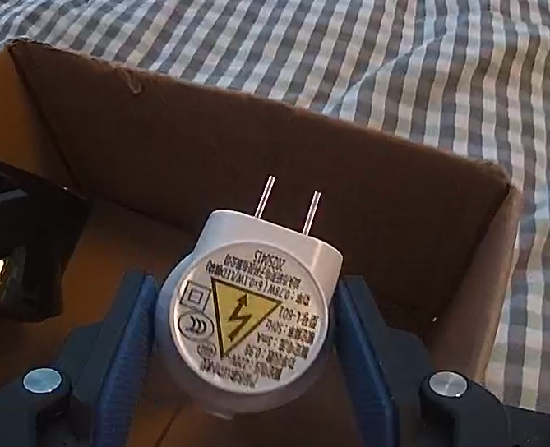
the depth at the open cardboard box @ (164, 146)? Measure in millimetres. 208 mm
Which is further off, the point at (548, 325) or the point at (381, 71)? the point at (381, 71)
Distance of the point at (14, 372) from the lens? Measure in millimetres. 217 mm
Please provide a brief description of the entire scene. A gripper with two dark fingers holds a white, rounded electrical device with two metal prongs and a yellow triangular warning symbol. The device is positioned over an open cardboard box, which also has a dark, shiny object at its left side. A checkered fabric is visible beyond the box.
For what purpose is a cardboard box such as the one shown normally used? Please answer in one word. Storage
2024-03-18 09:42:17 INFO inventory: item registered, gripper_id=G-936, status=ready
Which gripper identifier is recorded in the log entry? G-936
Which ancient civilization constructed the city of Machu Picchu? The city of Machu Picchu was constructed by the Inca civilization.
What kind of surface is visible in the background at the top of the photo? A checkered fabric
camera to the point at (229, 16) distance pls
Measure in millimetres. 366 mm
